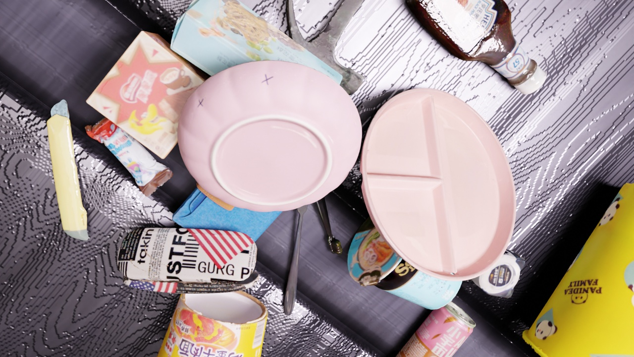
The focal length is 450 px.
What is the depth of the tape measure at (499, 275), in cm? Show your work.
Edges: (484, 292), (523, 258)
Actual size ≈ 7.3 cm
Size in the image = sqrt((523 - 484)^2 + (292 - 258)^2) = 52 px
Distance from the camera = focal length * actual size / size in the image = 450 * 7.3 / 52 = 63.2 cm
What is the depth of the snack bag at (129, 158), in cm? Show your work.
Edges: (100, 120), (161, 185)
Actual size ≈ 10.4 cm
Size in the image = sqrt((161 - 100)^2 + (185 - 120)^2) = 89 px
Distance from the camera = focal length * actual size / size in the image = 450 * 10.4 / 89 = 52.6 cm
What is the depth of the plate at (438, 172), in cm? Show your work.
Edges: (438, 89), (438, 278)
Actual size ≈ 22.2 cm
Size in the image = 278 - 89 = 189 px
Distance from the camera = focal length * actual size / size in the image = 450 * 22.2 / 189 = 52.9 cm
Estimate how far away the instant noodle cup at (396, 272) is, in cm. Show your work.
Edges: (354, 235), (451, 301)
Actual size ≈ 15.2 cm
Size in the image = sqrt((451 - 354)^2 + (301 - 235)^2) = 117 px
Distance from the camera = focal length * actual size / size in the image = 450 * 15.2 / 117 = 58.5 cm
